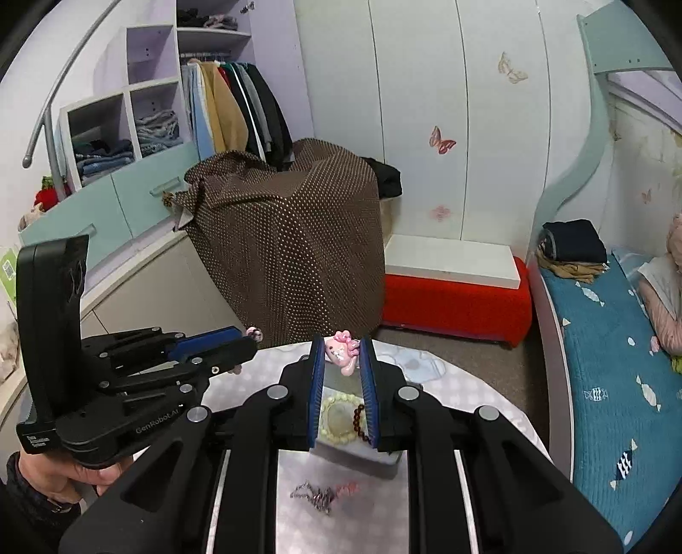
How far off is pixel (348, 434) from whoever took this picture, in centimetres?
Approximately 26.6 cm.
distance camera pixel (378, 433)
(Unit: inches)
Approximately 2.4 in.
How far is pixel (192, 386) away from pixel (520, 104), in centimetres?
Approximately 132.9 cm.
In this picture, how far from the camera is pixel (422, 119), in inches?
Approximately 38.9 in.
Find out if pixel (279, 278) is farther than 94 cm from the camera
No.
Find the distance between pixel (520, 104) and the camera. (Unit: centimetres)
Approximately 74.6 cm.
